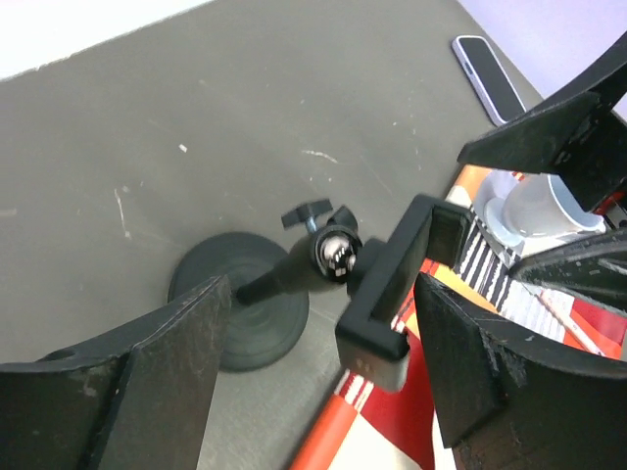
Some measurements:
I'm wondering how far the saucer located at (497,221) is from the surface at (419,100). About 0.183 m
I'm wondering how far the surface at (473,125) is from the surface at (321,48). About 0.233 m
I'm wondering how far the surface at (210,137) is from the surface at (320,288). About 0.236 m
